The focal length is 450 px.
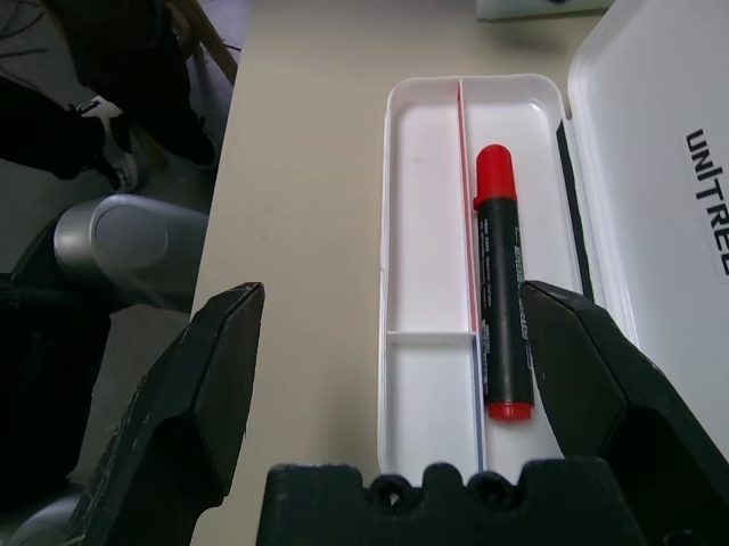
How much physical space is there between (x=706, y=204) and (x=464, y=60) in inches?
6.31

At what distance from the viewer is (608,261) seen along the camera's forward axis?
0.179 m

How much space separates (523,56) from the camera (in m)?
0.253

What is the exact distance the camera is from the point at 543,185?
208mm

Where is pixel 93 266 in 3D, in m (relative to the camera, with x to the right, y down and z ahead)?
(-0.200, -0.003, 0.338)

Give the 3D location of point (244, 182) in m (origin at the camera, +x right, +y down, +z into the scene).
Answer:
(-0.060, -0.048, 0.239)

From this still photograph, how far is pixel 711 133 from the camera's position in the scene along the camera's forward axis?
0.143 m

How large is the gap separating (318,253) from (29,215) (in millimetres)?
1330

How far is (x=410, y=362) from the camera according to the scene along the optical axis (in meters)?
0.184

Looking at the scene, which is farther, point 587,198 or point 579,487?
point 587,198

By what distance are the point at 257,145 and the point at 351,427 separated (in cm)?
15.9

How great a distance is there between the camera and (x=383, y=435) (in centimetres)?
17.1

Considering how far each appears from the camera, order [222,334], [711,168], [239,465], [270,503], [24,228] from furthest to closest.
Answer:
[24,228], [239,465], [711,168], [222,334], [270,503]

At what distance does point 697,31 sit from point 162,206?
0.368 m

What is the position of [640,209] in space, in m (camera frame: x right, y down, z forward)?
(0.110, -0.024, 0.170)

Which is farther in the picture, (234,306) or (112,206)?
(112,206)

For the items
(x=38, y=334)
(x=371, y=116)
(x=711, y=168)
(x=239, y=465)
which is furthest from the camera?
(x=38, y=334)

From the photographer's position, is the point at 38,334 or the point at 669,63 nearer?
the point at 669,63

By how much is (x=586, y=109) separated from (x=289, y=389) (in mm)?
190

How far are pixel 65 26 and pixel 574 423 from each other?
79.3 cm

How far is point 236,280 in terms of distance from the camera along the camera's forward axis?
0.216 metres

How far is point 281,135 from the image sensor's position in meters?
0.249

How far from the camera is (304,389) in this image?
0.190 metres
